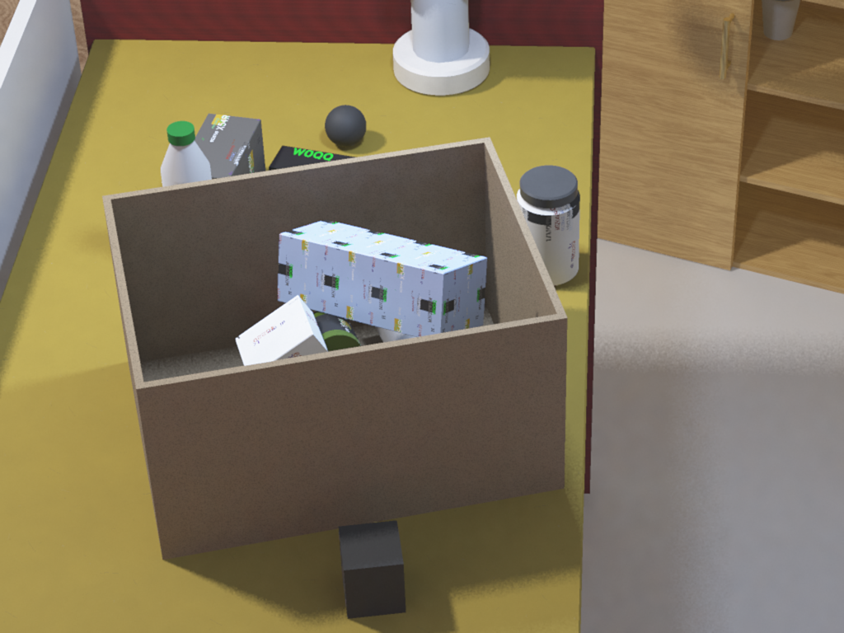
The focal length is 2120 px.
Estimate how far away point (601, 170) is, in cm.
361.4
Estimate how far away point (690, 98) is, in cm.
344.7
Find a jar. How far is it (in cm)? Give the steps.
Pixel: (553, 218)
Edges: (537, 166), (578, 262)
Apparent size = sqrt((578 - 537)**2 + (262 - 166)**2) = 104 px
Real size ~ 11.8 cm
Depth = focal length * real size / apparent size = 2120 * 11.8 / 104 = 240.5 cm
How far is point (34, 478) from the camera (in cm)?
213.6
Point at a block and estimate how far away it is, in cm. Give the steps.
Pixel: (372, 569)
Edges: (368, 524), (377, 615)
Apparent size = sqrt((377 - 368)**2 + (615 - 524)**2) = 91 px
Real size ~ 8.5 cm
Depth = focal length * real size / apparent size = 2120 * 8.5 / 91 = 198.0 cm
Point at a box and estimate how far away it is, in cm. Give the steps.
Pixel: (382, 278)
Edges: (278, 256), (484, 304)
Apparent size = sqrt((484 - 278)**2 + (304 - 256)**2) = 212 px
Real size ~ 21.0 cm
Depth = focal length * real size / apparent size = 2120 * 21.0 / 212 = 210.0 cm
